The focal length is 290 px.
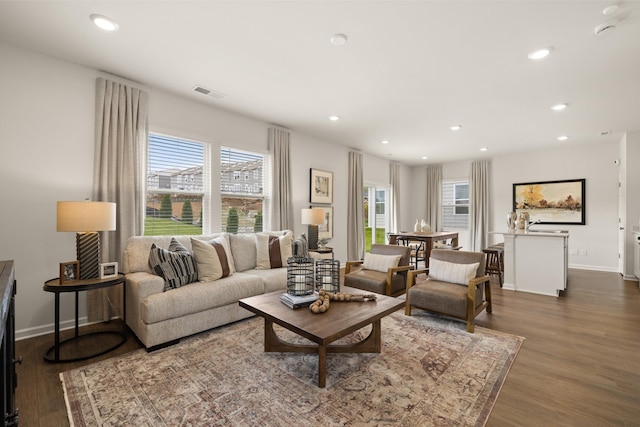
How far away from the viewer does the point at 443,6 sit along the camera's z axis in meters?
2.08

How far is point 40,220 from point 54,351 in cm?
126

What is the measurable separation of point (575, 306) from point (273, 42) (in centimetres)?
470

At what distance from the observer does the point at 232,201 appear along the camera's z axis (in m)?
4.36

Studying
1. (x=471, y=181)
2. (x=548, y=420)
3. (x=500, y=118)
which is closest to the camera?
(x=548, y=420)

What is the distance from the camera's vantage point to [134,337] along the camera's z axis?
2.74 meters

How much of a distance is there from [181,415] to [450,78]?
3822 millimetres

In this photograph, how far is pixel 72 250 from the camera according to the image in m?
2.99

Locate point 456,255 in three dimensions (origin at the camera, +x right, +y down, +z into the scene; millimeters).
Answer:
(1609, 495, 3389)

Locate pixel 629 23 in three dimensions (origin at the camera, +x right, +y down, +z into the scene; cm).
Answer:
(241, -148, 224)

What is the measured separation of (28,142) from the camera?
2736 mm

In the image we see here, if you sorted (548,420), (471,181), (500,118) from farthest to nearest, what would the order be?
1. (471,181)
2. (500,118)
3. (548,420)

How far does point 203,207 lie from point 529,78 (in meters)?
4.28

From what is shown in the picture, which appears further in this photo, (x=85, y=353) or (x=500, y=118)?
(x=500, y=118)

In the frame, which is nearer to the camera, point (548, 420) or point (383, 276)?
point (548, 420)

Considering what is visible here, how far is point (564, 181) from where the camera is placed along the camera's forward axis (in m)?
6.48

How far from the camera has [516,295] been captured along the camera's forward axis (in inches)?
164

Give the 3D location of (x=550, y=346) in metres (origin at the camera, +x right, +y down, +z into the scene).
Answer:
(2.08, 1.20, 2.59)

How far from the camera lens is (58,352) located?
2287 mm

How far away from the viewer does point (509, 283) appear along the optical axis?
4504mm

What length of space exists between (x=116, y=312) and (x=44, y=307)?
60cm

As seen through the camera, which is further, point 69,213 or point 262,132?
point 262,132

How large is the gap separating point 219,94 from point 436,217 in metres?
6.78
